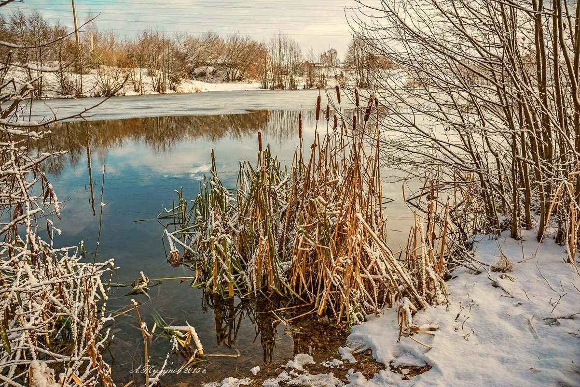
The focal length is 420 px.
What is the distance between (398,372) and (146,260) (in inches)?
116

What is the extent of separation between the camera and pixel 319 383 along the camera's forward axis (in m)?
2.51

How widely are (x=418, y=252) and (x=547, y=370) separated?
213 cm

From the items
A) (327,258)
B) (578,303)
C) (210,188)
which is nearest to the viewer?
(578,303)

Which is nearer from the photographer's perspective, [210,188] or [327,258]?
[327,258]

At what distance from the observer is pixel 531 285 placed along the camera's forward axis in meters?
3.07

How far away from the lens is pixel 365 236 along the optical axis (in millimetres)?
3260

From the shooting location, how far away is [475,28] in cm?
435

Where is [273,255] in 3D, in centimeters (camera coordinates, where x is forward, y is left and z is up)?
(351, 14, -52)

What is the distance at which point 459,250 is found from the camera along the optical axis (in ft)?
12.3

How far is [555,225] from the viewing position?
12.9 feet

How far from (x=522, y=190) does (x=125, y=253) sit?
4098 mm

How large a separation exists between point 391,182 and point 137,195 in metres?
4.05

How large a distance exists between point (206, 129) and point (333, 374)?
36.8 feet

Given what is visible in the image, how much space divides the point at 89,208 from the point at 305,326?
4229 mm

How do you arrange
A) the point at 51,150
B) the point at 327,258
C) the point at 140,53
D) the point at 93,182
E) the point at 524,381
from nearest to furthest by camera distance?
1. the point at 524,381
2. the point at 327,258
3. the point at 93,182
4. the point at 51,150
5. the point at 140,53

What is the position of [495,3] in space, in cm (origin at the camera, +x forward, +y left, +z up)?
(373, -181, 167)

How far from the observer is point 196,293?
12.7 feet

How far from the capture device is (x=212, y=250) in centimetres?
370

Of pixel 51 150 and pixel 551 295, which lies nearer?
pixel 551 295

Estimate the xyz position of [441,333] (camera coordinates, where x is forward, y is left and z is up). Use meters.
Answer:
(2.68, -0.96, -0.88)

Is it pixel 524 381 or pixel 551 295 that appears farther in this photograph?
pixel 551 295

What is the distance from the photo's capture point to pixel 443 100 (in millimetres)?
4367
